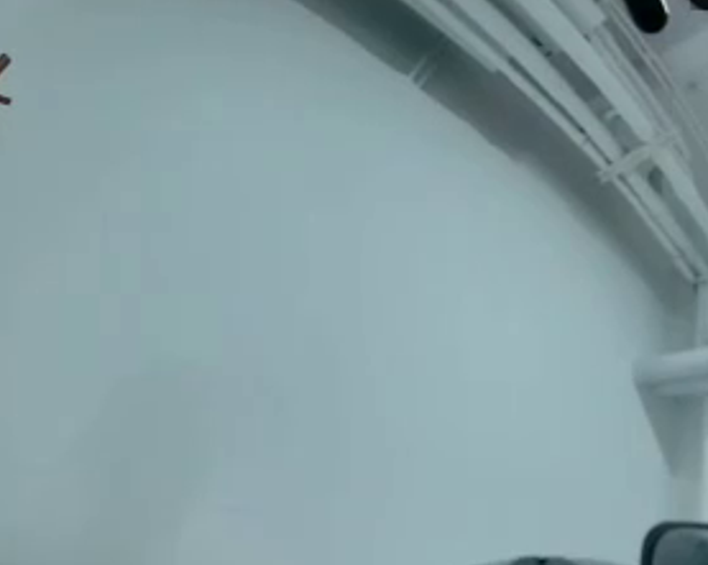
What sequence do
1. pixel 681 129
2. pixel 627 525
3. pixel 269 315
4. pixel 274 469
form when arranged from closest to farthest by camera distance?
pixel 274 469, pixel 269 315, pixel 627 525, pixel 681 129

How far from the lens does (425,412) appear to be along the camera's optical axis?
1.14m

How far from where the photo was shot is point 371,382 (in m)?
1.12

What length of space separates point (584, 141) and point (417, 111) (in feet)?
2.33

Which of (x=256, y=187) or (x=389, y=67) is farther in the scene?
(x=389, y=67)

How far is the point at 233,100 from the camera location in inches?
49.73

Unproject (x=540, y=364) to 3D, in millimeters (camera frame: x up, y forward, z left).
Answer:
(-306, 1352, -706)

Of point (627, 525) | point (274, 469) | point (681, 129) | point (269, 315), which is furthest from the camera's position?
point (681, 129)

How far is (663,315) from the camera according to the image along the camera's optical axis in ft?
5.96

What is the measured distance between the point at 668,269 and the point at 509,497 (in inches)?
78.68

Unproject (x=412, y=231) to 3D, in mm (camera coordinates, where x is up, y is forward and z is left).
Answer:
(175, 1336, -190)

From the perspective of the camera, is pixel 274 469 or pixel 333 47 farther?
pixel 333 47

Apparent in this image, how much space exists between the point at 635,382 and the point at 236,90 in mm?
2093

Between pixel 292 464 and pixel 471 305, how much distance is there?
778 millimetres

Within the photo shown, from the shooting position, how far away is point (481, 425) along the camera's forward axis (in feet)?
3.87

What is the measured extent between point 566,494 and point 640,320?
1135 mm

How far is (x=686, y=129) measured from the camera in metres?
1.45

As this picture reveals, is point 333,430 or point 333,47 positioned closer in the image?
point 333,430

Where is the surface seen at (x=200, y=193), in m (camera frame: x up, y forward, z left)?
(0.246, 1.141, 0.422)

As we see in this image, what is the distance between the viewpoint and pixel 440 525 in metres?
1.02

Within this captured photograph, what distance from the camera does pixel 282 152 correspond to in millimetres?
1266

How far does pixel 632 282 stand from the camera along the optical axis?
5.814ft

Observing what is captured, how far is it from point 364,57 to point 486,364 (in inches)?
49.57
